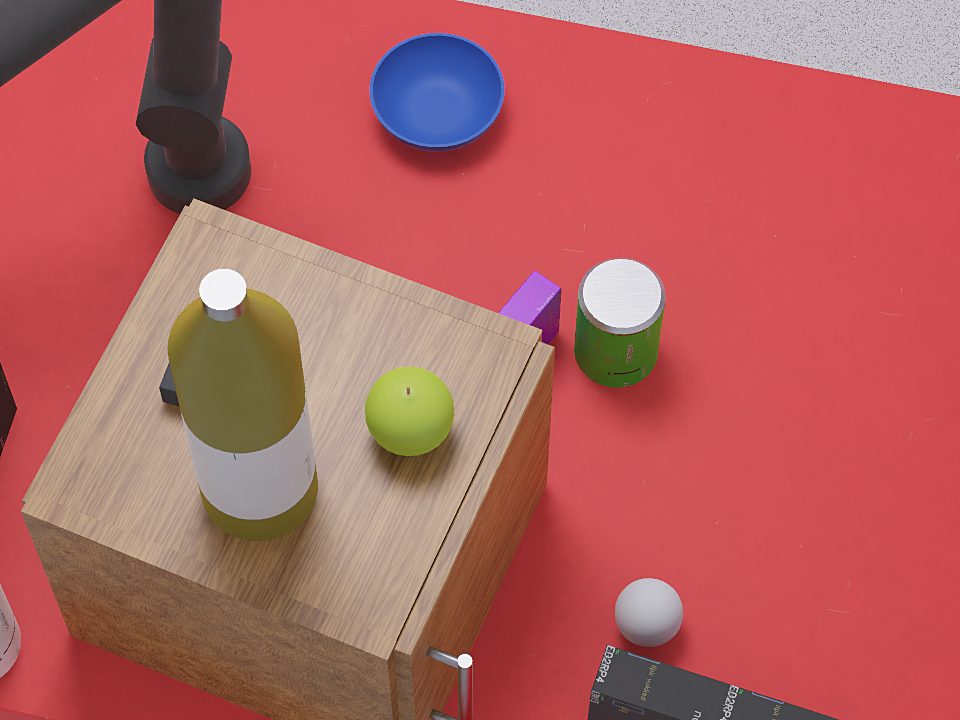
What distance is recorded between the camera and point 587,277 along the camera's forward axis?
2.182 metres

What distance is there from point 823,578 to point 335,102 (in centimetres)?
63.7

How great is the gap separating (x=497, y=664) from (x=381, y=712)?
0.185 m

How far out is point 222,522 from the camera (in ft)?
6.225

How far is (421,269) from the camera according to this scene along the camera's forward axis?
231.1cm

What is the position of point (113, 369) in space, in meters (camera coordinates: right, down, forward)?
(-0.281, 0.007, 1.974)

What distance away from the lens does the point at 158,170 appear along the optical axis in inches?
91.20

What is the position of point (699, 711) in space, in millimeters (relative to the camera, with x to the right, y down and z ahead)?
(173, 277, 2030)

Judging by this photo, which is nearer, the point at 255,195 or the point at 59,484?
the point at 59,484

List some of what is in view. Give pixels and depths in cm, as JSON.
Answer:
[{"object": "ball", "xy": [648, 612], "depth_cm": 210.4}, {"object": "bowl", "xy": [437, 91], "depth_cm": 239.1}]

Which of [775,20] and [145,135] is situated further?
[775,20]

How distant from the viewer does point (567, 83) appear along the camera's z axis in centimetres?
240.0

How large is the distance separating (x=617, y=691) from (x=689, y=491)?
241 mm

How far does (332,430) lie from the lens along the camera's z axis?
6.400ft

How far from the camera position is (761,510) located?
220.5cm

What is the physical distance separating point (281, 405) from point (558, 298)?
532mm

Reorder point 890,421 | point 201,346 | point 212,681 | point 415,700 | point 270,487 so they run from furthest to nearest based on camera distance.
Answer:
point 890,421, point 212,681, point 415,700, point 270,487, point 201,346

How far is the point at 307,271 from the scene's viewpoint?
2013 mm
